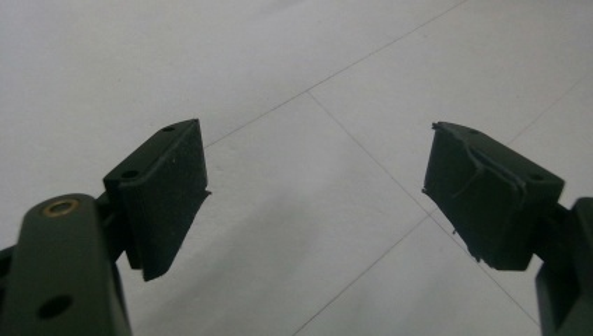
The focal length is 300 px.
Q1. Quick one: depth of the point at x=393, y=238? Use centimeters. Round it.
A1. Maybe 13 centimeters.

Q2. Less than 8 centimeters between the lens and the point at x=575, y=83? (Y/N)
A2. N

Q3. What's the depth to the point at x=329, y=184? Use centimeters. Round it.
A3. Approximately 15 centimeters.

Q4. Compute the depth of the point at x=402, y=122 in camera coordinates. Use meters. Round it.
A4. Maybe 0.17 meters.

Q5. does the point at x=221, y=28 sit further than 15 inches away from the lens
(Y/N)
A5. N

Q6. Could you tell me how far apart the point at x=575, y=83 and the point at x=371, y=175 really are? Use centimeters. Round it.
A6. Around 15 centimeters.

